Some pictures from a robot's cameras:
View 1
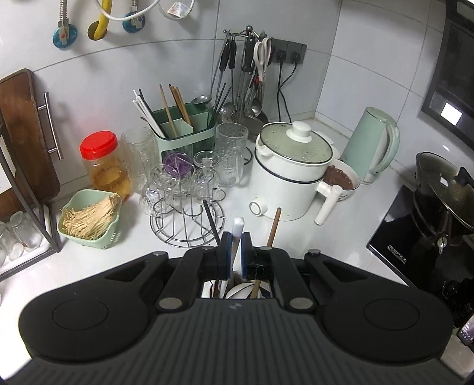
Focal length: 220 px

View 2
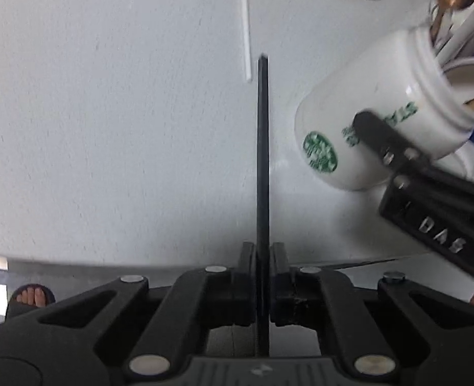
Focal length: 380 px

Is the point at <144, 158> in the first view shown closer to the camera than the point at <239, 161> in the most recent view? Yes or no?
no
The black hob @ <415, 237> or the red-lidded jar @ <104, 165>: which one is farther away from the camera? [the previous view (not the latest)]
black hob
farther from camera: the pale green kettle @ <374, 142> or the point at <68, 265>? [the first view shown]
pale green kettle @ <374, 142>
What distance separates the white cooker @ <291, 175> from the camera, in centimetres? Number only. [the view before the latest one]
43.3
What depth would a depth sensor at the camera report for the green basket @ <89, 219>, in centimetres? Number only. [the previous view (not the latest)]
38.2
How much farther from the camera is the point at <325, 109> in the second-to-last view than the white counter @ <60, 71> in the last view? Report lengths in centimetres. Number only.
77.8
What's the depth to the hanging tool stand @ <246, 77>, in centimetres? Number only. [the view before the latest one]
54.5
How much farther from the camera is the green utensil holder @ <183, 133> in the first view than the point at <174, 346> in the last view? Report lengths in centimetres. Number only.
45.8
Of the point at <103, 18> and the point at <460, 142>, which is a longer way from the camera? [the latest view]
point at <103, 18>
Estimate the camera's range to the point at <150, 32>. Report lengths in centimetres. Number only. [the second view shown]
25.8
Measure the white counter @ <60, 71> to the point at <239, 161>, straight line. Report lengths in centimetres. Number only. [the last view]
13.6
